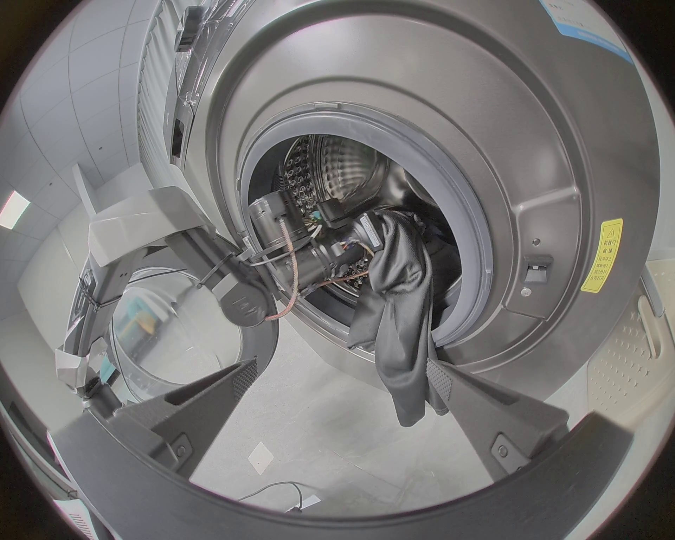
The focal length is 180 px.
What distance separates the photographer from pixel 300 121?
0.364 ft

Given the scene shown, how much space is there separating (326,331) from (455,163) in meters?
0.363

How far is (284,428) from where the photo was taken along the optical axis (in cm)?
47.5

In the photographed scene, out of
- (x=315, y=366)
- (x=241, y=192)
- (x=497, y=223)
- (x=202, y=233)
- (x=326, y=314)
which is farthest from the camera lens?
(x=315, y=366)

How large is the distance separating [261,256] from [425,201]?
1.145ft

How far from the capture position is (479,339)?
0.152m

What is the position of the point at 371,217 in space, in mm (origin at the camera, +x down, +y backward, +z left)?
(-65, -217, -40)

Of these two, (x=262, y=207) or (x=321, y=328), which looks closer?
(x=262, y=207)

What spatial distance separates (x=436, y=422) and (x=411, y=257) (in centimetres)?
44.9

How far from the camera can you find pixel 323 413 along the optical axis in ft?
1.584

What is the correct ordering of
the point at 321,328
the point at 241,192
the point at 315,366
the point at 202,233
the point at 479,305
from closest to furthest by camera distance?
the point at 479,305
the point at 202,233
the point at 241,192
the point at 321,328
the point at 315,366

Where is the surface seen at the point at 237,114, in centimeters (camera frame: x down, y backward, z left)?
(-15.8, -13.5, 10.3)

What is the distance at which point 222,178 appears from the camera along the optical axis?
0.226m

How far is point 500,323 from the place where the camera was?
0.126m

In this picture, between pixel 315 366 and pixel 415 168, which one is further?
pixel 315 366

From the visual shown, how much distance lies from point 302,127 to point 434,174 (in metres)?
0.100

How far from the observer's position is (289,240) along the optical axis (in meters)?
0.191

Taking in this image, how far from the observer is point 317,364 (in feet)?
2.162

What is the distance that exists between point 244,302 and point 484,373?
0.305 meters

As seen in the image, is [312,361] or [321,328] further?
[312,361]

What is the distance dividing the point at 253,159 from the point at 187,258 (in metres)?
0.128

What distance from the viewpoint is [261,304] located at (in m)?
0.195

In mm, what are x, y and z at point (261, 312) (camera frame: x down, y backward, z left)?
(48, -195, 88)
